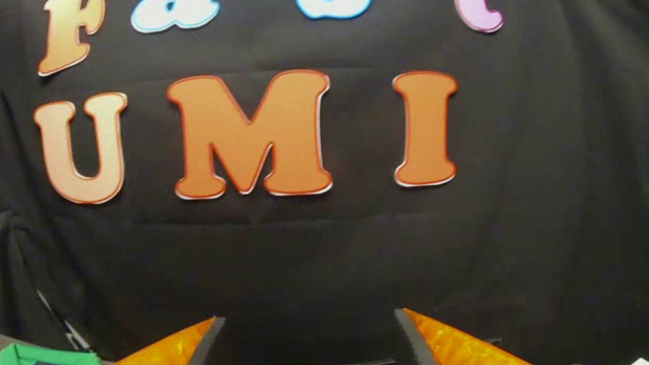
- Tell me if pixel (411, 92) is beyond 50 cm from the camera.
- yes
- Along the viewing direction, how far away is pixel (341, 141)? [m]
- roughly 0.797 m
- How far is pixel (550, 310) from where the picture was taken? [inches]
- roughly 35.5 in
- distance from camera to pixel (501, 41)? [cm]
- roughly 84.1 cm
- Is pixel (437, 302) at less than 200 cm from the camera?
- yes
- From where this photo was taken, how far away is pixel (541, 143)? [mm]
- roughly 863 mm
